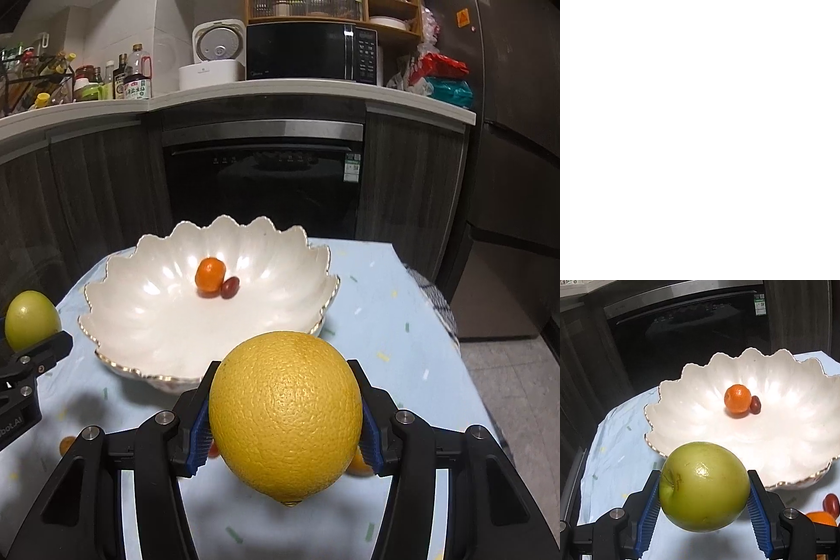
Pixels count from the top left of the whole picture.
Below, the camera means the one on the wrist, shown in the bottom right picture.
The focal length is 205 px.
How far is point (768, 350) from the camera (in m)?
0.784
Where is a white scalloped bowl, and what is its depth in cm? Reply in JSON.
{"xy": [831, 459], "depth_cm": 16.5}
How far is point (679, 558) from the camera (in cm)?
17.4
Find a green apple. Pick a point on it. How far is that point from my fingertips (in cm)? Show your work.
Where the fingertips would meet: pixel (703, 476), depth ≈ 13.1 cm
Green apple: pixel (704, 486), depth ≈ 8.5 cm
Forward = object depth - fingertip depth = 8.5 - 13.1 = -4.6 cm
Right of the fingertips ≈ 0.1 cm
Down from the fingertips ≈ -0.8 cm
Distance = √(forward² + right² + down²) = √((-4.6)² + 0.1² + (-0.8)²) = 4.7 cm
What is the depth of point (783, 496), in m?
0.208
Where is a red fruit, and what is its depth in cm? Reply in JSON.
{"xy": [831, 503], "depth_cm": 17.2}
